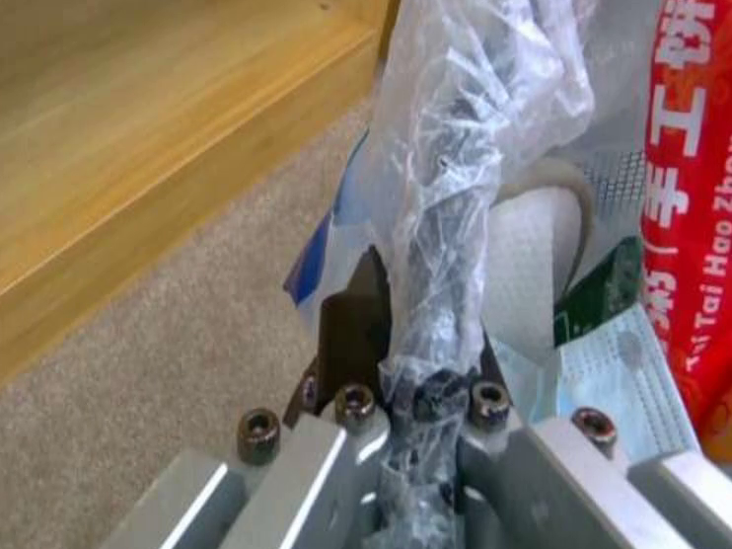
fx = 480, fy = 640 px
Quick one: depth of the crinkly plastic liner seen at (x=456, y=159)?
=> 11.5 cm
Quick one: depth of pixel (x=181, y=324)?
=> 51.8 cm
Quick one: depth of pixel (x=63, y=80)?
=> 52.4 cm
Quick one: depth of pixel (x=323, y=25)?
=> 69.0 cm
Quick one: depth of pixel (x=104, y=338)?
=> 48.8 cm
